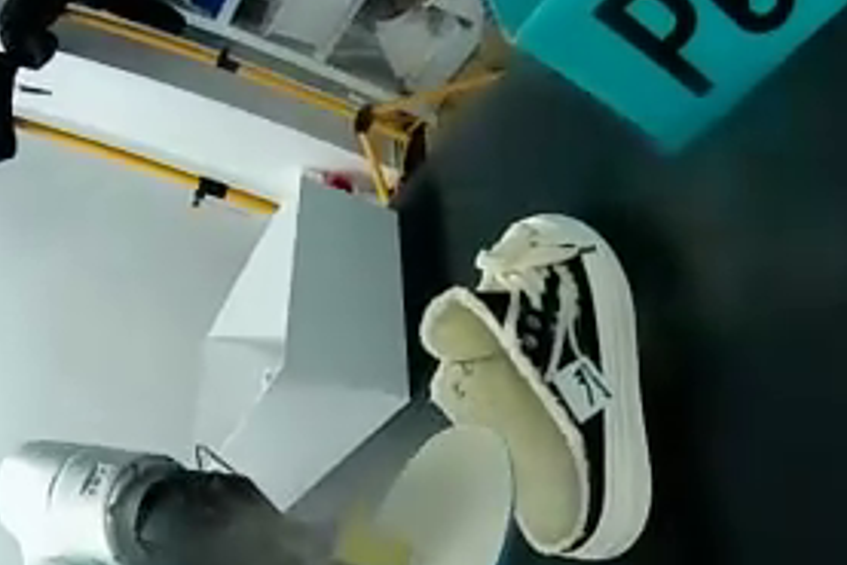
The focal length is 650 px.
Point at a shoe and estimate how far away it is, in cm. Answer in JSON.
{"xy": [533, 346], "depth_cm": 37.5}
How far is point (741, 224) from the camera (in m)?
0.35
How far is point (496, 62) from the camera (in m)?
2.17
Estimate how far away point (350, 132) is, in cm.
248.3
